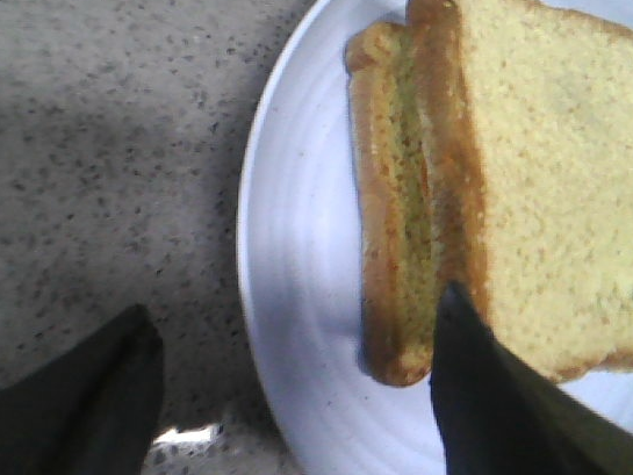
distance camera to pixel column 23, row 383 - 81 mm
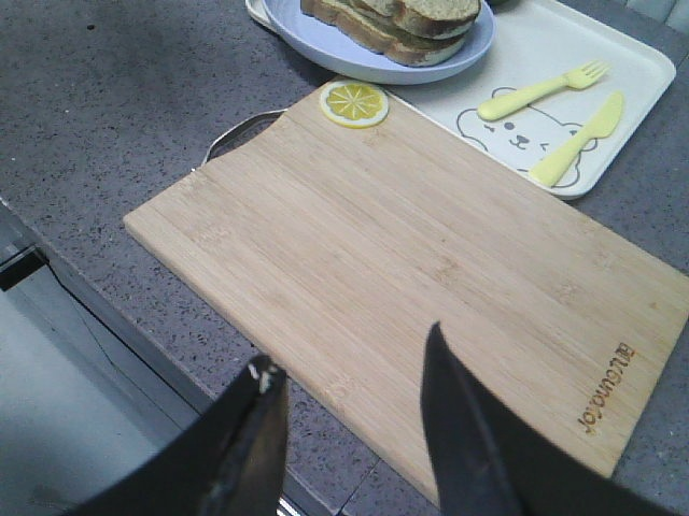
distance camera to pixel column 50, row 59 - 467 mm
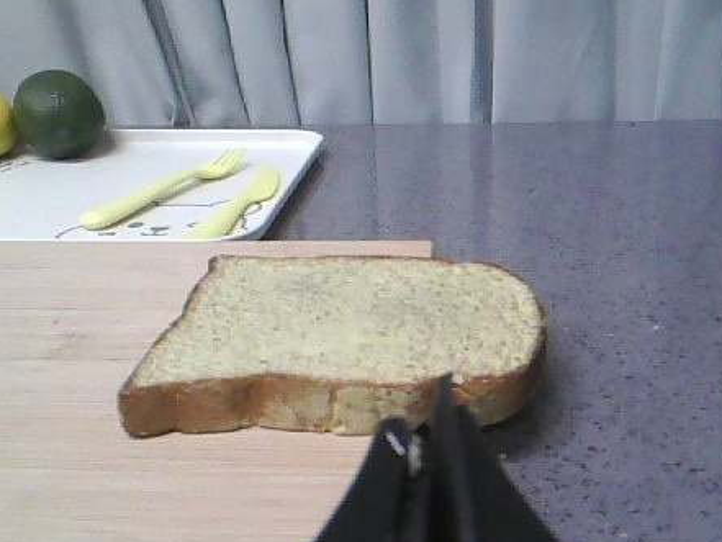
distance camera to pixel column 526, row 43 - 714 mm
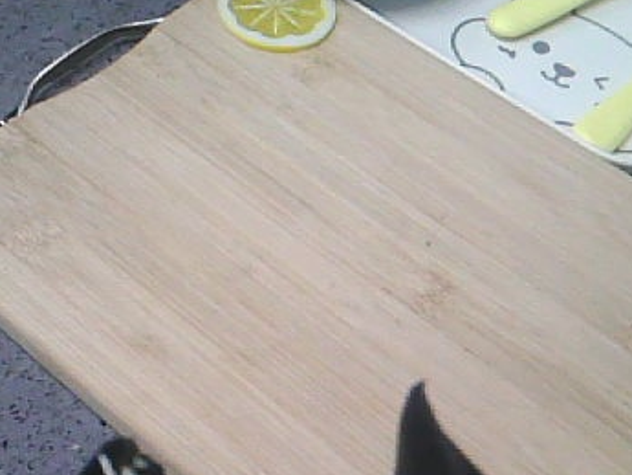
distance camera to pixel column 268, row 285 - 355 mm
